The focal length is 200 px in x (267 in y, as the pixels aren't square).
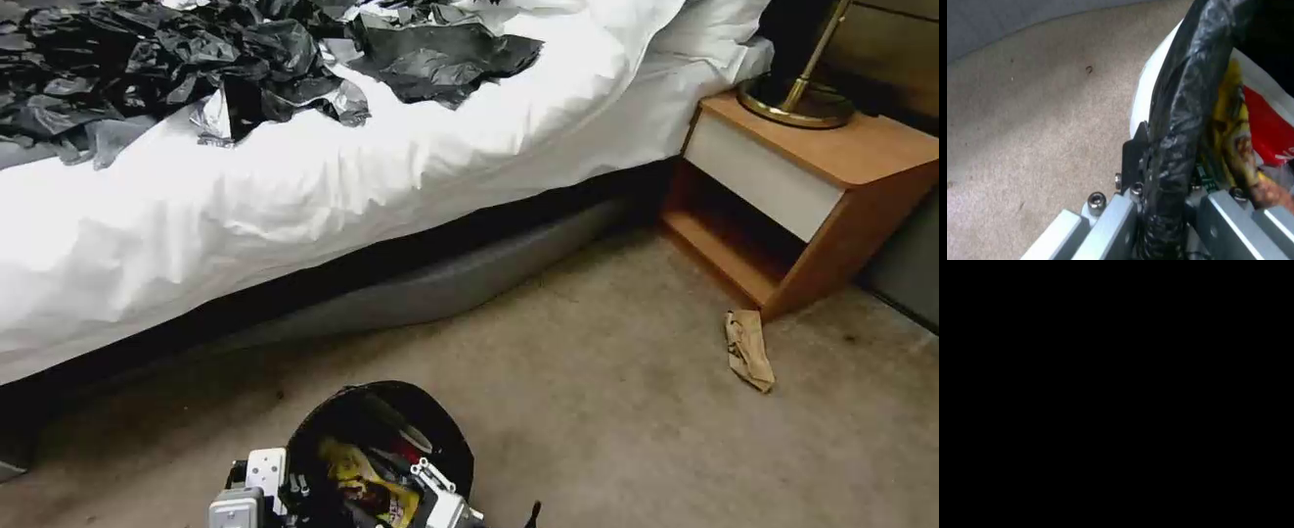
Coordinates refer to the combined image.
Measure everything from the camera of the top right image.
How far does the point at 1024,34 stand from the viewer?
1.797 ft

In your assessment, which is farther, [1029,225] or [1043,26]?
[1043,26]

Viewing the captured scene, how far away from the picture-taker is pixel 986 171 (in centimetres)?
44.3

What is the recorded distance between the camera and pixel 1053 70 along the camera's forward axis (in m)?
0.500

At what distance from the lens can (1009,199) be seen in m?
0.417

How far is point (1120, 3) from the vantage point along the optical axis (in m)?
0.516

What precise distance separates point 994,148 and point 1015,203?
0.379 feet

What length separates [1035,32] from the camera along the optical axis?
0.544 m

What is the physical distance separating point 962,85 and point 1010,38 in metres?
0.148

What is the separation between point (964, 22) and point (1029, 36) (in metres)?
0.142

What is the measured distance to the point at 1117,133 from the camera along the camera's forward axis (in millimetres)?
424

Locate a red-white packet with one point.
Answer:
(1275,133)

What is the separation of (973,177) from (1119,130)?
12.98 inches

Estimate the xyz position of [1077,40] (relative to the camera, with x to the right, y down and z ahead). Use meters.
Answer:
(-0.108, -0.167, 0.514)

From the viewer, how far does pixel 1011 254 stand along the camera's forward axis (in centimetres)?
38.3

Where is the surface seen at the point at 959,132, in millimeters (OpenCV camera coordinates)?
(-381, 5, 482)

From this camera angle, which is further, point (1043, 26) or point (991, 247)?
point (1043, 26)
